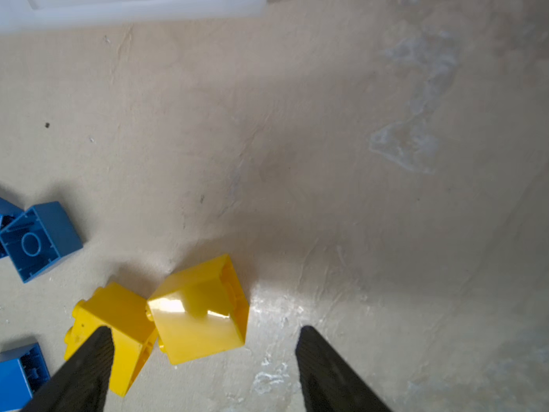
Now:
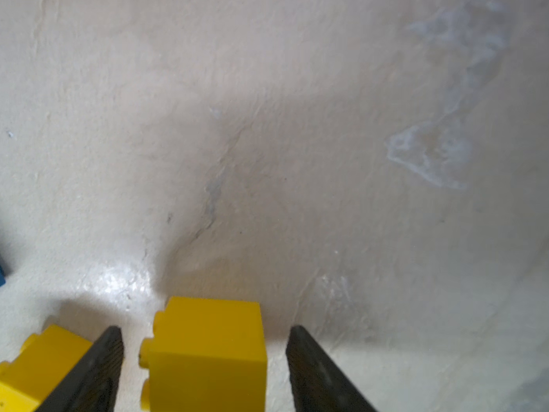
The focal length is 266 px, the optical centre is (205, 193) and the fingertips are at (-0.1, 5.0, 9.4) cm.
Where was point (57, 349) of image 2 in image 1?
[116, 297]
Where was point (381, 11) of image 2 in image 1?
[358, 42]
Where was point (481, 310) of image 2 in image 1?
[458, 275]
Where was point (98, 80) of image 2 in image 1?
[153, 100]
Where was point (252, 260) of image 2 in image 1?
[265, 232]
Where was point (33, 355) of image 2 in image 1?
[101, 298]
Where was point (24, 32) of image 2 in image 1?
[105, 70]
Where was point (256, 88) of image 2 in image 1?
[266, 101]
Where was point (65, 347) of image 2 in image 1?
[122, 297]
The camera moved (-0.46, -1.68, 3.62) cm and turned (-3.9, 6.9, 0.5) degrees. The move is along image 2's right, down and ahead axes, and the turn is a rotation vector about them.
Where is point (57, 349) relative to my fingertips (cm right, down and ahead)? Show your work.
Match in image 1: (116, 297)
Lens distortion: small
Corrected for the turn = (116, 297) rotated by (3.9, -6.9, -0.5) degrees = (82, 282)
Shift in y = 282 - 349 = -67 px
Pixels from centre = 282 - 193 = 89 px
Depth = (focal length × move down - pixels from centre × move ahead) / shift = (266 × (-1.68) - 89 × 3.62) / (-67) = (-446.88 - 322.18) / (-67) = -769.06 / (-67) = 11.5 cm
Right of the camera ≈ -6.4 cm
Down from the camera ≈ 6.3 cm
Offset = (right, down, depth) - fingertips = (-6.4, 6.3, 11.5) - (-0.1, 5.0, 9.4) = (-6.3, 1.3, 2.1) cm
Between the fingers? no
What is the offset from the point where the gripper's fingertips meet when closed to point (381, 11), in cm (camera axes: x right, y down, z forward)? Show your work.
Match in image 1: (358, 42)
Lens distortion: small
Corrected for the turn = (358, 42) rotated by (3.9, -6.9, -0.5) degrees = (322, 26)
Shift in x = 322 - 381 = -59 px
Pixels from centre = 322 - 205 = 117 px
Depth = (focal length × move right - pixels from centre × move ahead) / shift = (266 × (-0.46) - 117 × 3.62) / (-59) = (-122.36 - 423.54) / (-59) = -545.9 / (-59) = 9.3 cm
Right of the camera ≈ 6.2 cm
Down from the camera ≈ -6.0 cm
Offset = (right, down, depth) - fingertips = (6.2, -6.0, 9.3) - (-0.1, 5.0, 9.4) = (6.3, -11.0, -0.1) cm
Between the fingers? no
